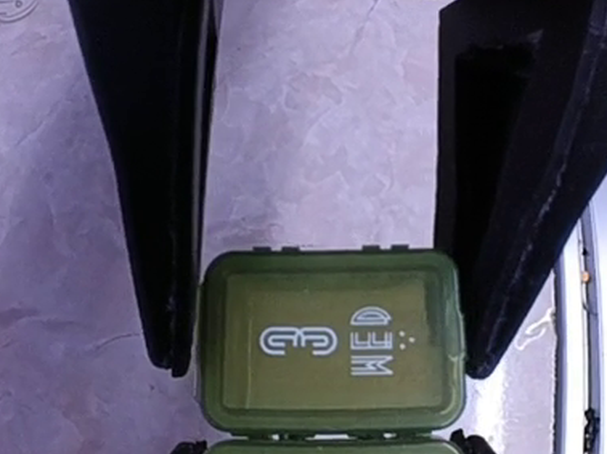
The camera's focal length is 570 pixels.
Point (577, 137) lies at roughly 7 cm from the camera.
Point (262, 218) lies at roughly 26 cm from the camera.
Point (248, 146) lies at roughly 28 cm from the camera.
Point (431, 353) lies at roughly 8 cm from the camera.
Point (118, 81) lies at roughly 6 cm from the camera.
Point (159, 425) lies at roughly 22 cm from the camera.
